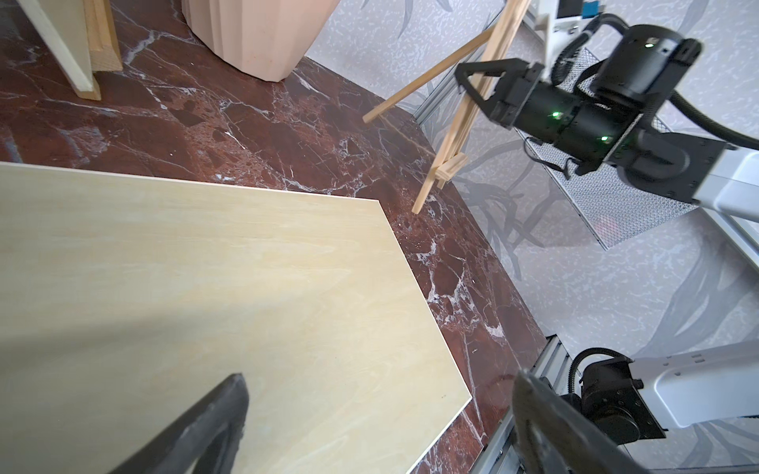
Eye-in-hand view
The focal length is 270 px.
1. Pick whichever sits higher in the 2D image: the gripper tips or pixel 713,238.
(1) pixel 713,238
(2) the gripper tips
(1) pixel 713,238
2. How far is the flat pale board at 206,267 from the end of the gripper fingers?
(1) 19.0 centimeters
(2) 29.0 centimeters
(1) 19.0 centimeters
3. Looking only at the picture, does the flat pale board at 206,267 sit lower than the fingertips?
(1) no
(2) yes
(1) no
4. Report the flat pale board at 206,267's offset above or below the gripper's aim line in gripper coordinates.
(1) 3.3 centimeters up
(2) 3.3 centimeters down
(2) 3.3 centimeters down
